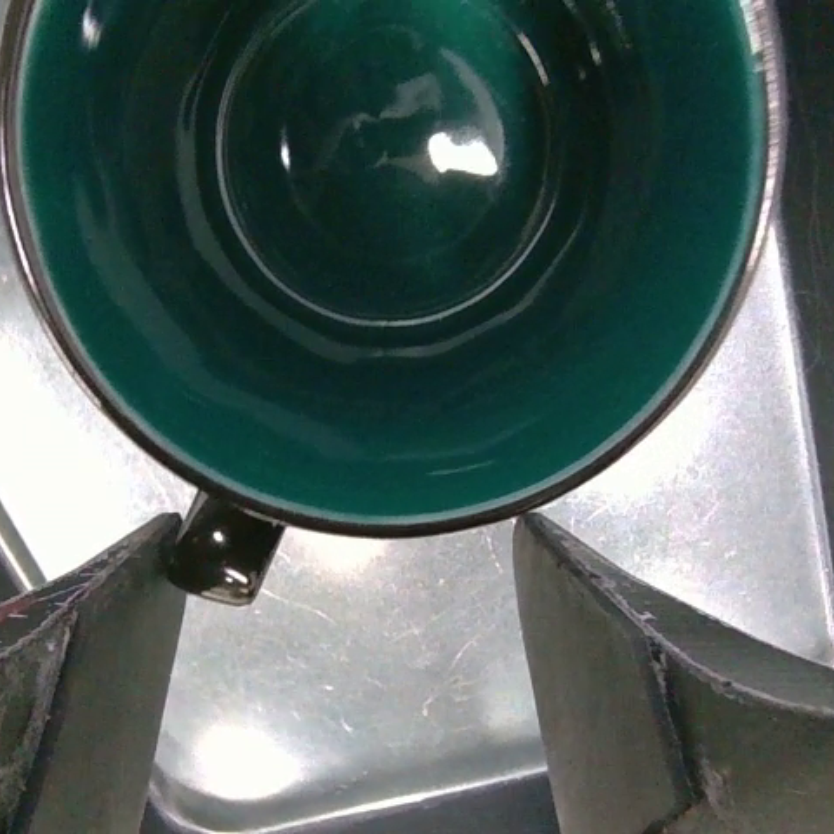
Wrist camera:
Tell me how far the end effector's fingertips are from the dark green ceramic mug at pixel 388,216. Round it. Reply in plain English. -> Distance from the fingertips to the dark green ceramic mug at pixel 388,216: 7 centimeters.
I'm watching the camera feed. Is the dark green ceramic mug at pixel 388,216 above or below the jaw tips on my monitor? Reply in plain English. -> The dark green ceramic mug at pixel 388,216 appears above the jaw tips in the image.
